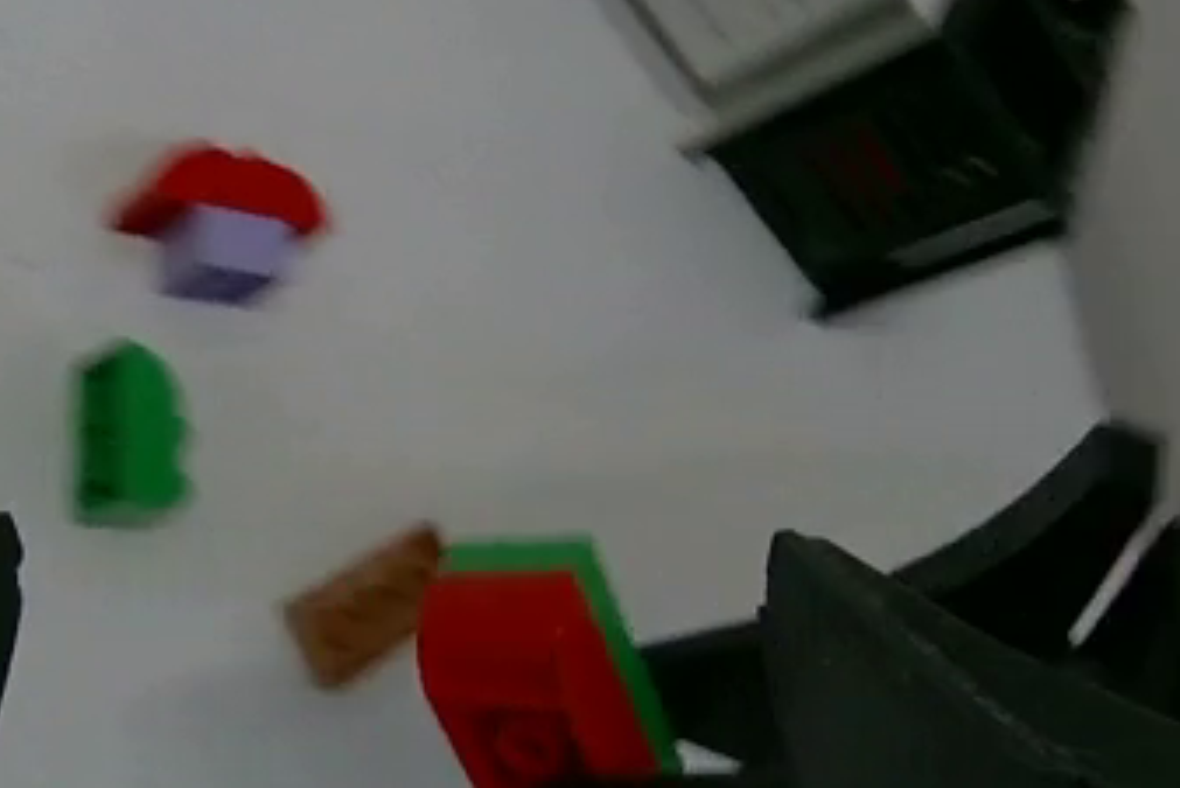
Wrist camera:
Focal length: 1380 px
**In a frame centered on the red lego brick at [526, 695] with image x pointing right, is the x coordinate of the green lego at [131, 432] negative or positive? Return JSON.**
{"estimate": "negative"}

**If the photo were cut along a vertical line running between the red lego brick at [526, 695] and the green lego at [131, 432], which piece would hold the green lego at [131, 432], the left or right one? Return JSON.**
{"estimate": "left"}

